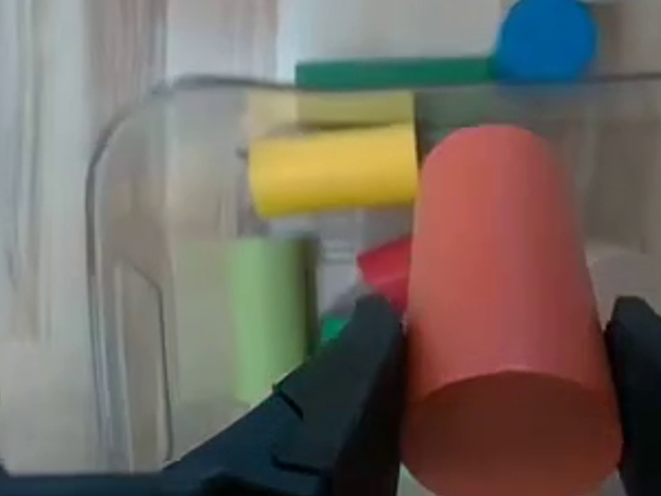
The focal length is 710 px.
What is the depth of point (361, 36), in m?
0.28
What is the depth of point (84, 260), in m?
0.28
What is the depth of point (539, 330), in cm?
9.0
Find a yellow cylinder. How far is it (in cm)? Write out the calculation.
Position in the image: (345, 170)
Edges: (329, 131), (337, 208)
Size in pixels = sqrt((337 - 329)^2 + (208 - 131)^2) = 77 px
Actual size: about 2.8 cm
Distance from the camera = focal length * actual size / size in pixels = 710 * 2.8 / 77 = 25.8 cm
